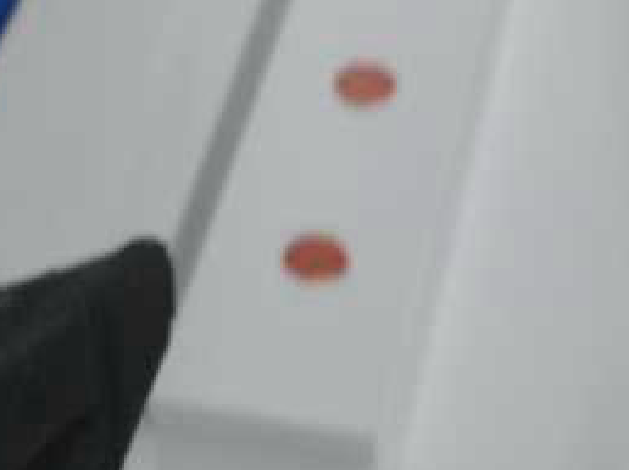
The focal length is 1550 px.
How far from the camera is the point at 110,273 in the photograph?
0.15m

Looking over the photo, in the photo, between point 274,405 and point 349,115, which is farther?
point 349,115

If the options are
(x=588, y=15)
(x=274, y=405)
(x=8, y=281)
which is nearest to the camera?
(x=274, y=405)

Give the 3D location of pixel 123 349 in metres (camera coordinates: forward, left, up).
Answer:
(0.152, 0.018, -0.011)

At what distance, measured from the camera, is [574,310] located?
15.49 inches

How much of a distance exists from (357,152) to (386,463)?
0.09 meters

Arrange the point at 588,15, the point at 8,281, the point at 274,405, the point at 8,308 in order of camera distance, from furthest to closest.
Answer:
the point at 588,15, the point at 8,281, the point at 274,405, the point at 8,308

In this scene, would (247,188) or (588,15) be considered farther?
(588,15)

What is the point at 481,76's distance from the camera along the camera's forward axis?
1.422 ft

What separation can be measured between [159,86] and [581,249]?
129mm

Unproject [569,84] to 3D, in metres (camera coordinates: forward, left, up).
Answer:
(0.442, -0.073, 0.043)

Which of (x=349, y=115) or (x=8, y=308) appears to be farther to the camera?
(x=349, y=115)

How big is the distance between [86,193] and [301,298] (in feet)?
0.26

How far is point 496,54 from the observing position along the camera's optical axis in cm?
44.9

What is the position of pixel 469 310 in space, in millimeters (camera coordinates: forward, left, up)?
(394, -39, -19)

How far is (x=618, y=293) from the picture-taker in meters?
0.40

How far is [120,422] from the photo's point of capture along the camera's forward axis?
0.15 m

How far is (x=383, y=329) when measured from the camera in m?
0.37

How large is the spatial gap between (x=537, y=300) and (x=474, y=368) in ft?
0.09

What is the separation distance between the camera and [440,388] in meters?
0.38

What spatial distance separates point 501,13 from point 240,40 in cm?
7.7

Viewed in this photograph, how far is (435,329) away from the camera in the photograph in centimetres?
39.0

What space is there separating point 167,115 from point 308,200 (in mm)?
65
